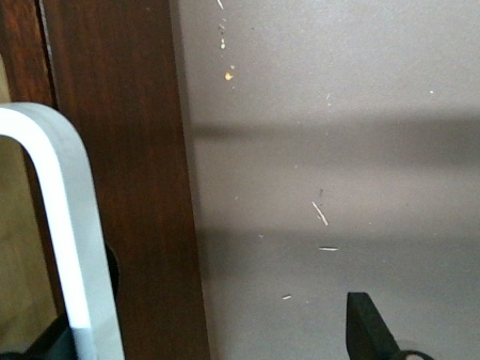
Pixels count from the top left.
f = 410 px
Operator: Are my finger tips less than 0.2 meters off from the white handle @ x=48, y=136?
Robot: Yes
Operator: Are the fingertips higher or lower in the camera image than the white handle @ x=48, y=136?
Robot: Lower
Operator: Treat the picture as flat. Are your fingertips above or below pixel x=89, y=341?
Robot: Above
